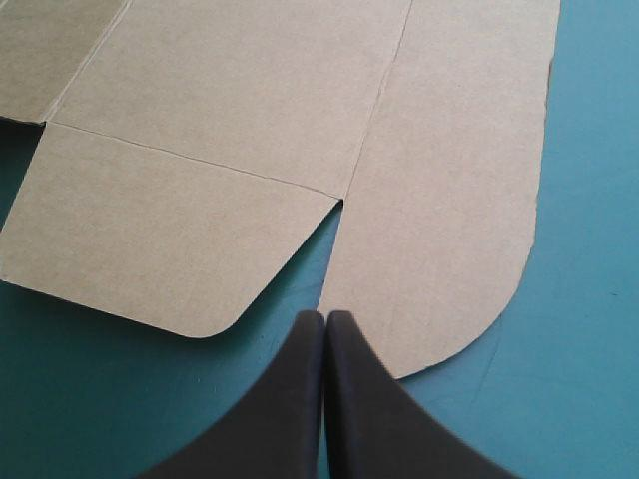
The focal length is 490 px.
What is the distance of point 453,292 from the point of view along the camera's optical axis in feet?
0.737

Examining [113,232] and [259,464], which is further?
[113,232]

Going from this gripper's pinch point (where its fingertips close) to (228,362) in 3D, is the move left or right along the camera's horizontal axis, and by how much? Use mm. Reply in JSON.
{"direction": "left", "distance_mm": 39}

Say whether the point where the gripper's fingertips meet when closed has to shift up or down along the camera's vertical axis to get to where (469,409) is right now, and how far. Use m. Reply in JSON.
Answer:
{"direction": "down", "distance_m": 0.048}

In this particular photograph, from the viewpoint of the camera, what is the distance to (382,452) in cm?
6.5

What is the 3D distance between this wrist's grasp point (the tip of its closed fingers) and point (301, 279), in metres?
0.107

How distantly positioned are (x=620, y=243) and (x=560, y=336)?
0.190 ft

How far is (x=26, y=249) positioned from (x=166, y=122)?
9.2 cm

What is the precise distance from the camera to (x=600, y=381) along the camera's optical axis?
21.0 cm

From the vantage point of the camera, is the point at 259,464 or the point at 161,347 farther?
the point at 161,347

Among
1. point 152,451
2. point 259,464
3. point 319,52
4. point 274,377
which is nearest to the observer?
point 259,464

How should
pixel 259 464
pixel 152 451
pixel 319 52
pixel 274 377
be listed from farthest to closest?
pixel 319 52, pixel 152 451, pixel 274 377, pixel 259 464

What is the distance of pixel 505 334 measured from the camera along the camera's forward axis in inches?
8.70

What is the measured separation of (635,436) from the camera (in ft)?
0.656

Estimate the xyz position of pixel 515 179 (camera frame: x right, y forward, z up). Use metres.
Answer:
(0.100, 0.252, 0.019)

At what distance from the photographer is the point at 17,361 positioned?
21.2 cm

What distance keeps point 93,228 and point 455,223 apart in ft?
0.570

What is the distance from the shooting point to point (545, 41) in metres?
0.293

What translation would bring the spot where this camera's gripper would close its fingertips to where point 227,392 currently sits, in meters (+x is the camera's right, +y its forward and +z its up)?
(-0.039, 0.080, -0.040)

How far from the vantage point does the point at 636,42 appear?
29.8 cm

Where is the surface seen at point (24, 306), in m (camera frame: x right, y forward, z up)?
(-0.132, 0.223, -0.041)

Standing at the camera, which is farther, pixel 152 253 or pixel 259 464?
pixel 152 253

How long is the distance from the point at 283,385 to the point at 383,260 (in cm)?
15.2

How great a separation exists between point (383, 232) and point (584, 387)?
0.351 ft

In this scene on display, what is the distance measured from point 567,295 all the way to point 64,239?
235mm

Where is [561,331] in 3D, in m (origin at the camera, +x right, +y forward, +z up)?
(0.108, 0.220, -0.051)

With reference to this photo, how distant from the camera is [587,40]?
299 mm
